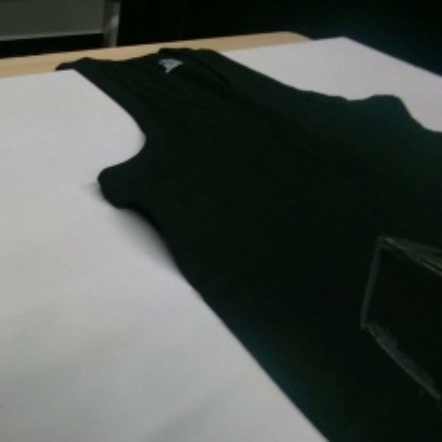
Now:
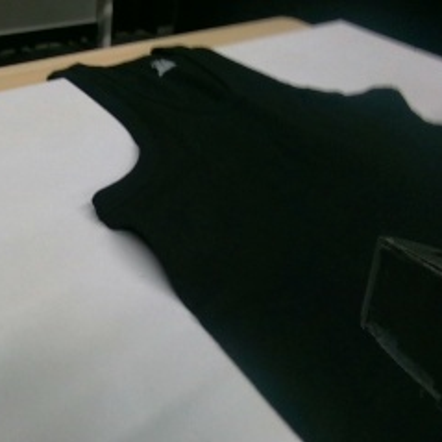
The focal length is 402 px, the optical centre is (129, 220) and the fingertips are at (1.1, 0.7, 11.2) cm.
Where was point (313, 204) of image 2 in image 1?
[315, 196]
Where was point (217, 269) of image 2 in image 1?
[221, 249]
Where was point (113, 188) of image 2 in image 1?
[119, 169]
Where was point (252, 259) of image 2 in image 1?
[256, 242]
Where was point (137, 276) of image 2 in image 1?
[141, 252]
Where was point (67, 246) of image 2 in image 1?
[72, 221]
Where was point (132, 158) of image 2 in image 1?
[138, 143]
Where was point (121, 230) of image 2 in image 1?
[126, 208]
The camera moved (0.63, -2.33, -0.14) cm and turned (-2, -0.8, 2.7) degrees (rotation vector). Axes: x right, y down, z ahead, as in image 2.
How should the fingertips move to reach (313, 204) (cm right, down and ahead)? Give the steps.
Match in image 1: (315, 196)
Lens distortion: small
Corrected for the turn = (315, 196) rotated by (2, 0.8, -2.7) degrees = (321, 173)
Disparity in y = 173 − 204 = -31 px
Pixels from centre = 173 − 220 = -47 px
Depth = (focal length × move down − pixels from centre × move ahead) / disparity = (402 × (-2.33) − (-47) × (-0.14)) / (-31) = (-936.66 − 6.58) / (-31) = -943.24 / (-31) = 30.4 cm
Right of the camera ≈ 14.1 cm
Down from the camera ≈ -1.3 cm
Offset = (right, down, depth) − fingertips = (14.1, -1.3, 30.4) − (1.1, 0.7, 11.2) = (13.0, -2.0, 19.2) cm
Between the fingers? no
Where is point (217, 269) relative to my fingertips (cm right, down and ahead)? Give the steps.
Match in image 1: (221, 249)
Lens distortion: small
Corrected for the turn = (221, 249) rotated by (2, 0.8, -2.7) degrees = (228, 231)
Disparity in y = 231 − 269 = -38 px
Pixels from centre = 231 − 220 = 11 px
Depth = (focal length × move down − pixels from centre × move ahead) / disparity = (402 × (-2.33) − 11 × (-0.14)) / (-38) = (-936.66 − (-1.54)) / (-38) = -935.12 / (-38) = 24.6 cm
Right of the camera = (x − centre x) × depth / focal length = (217 − 129) × 24.6 / 402 = 5.4 cm
Down from the camera = (y − centre y) × depth / focal length = (269 − 220) × 24.6 / 402 = 3.0 cm
Offset = (right, down, depth) − fingertips = (5.4, 3.0, 24.6) − (1.1, 0.7, 11.2) = (4.3, 2.3, 13.4) cm
Between the fingers? no
